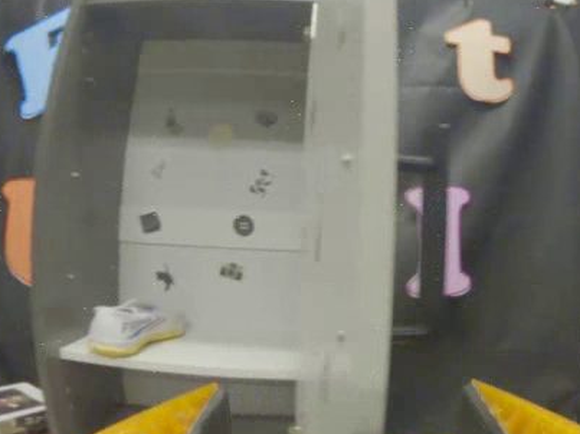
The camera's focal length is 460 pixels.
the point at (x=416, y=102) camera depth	1.083m
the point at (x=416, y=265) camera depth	1.025m
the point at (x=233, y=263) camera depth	0.830m
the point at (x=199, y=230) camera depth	0.834m
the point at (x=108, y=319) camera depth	0.566m
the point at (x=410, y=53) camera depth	1.101m
